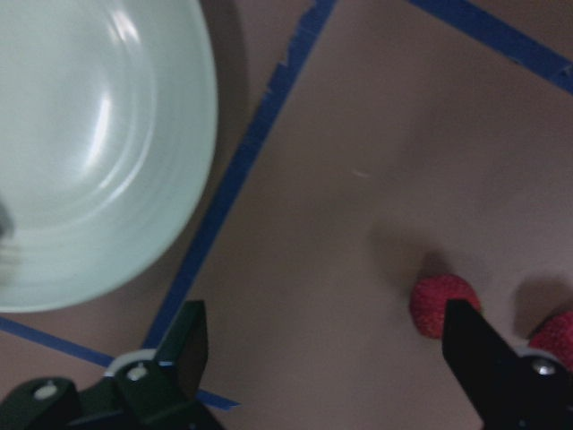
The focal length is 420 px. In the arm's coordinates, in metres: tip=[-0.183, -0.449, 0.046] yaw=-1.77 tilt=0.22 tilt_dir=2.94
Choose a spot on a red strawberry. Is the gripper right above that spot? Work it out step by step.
Red strawberry: pixel (431, 296)
Where the gripper would land: (319, 251)
Error right in the image ≈ 0.049 m
Error up in the image ≈ -0.010 m
Image right, in the arm's axes = (cos(yaw), sin(yaw)) = (cos(-1.77), sin(-1.77)) = (-0.198, -0.980)
Image up, in the arm's axes = (-sin(yaw), cos(yaw)) = (0.980, -0.198)
Move = error right * image right + error up * image up = 0.049 * (-0.198, -0.980) + (-0.010) * (0.980, -0.198) = (-0.020, -0.046) m
Target = tip + move = (-0.183, -0.449) + (-0.020, -0.046) = (-0.203, -0.495) m
Length of the move = sqrt((-0.020)^2 + (-0.046)^2) = 0.050 m
Lined up (within 0.02 m)? 0.050 >= 0.02, so no
